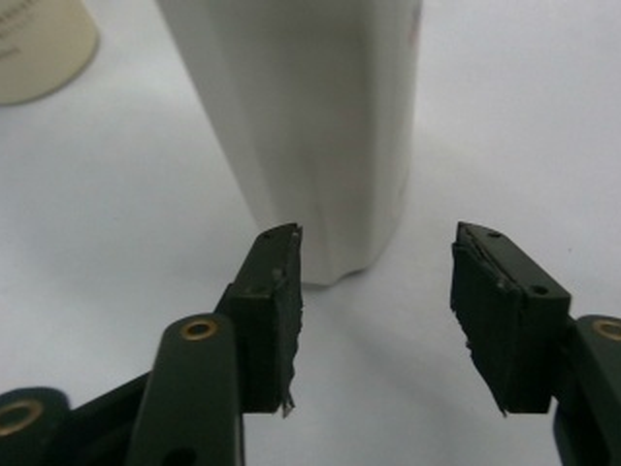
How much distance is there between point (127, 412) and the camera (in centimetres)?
6.4

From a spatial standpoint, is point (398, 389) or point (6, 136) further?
point (6, 136)

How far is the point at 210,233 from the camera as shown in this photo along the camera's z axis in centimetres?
17.8

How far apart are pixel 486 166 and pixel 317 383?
0.113 meters

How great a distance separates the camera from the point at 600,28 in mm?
204

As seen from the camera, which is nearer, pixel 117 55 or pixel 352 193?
pixel 352 193

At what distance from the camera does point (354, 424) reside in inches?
5.37

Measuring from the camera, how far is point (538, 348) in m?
0.070

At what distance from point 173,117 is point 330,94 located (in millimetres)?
140

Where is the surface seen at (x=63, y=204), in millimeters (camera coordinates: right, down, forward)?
(-110, -13, 195)

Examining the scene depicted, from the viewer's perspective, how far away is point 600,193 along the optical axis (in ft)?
0.531

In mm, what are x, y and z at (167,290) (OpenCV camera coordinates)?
(-55, 22, 168)

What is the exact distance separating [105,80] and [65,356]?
14.6 centimetres

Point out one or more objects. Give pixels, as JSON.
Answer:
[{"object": "white bottle", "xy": [313, 125]}]

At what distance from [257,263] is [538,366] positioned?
55 millimetres

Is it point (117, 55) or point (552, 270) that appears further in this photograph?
point (117, 55)

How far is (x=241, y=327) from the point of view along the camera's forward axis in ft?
0.242

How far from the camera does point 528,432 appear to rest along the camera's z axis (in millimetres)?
128
